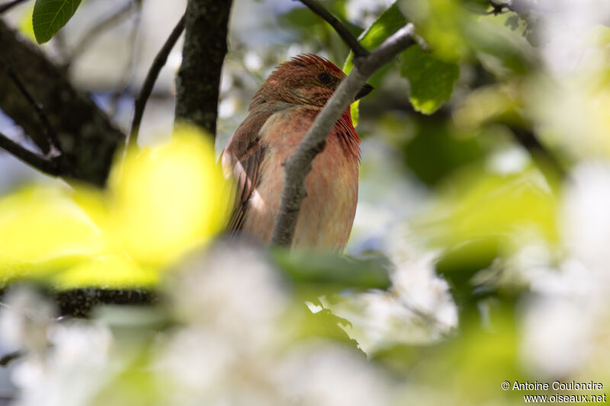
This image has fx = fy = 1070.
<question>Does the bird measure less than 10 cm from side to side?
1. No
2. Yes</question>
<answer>2</answer>
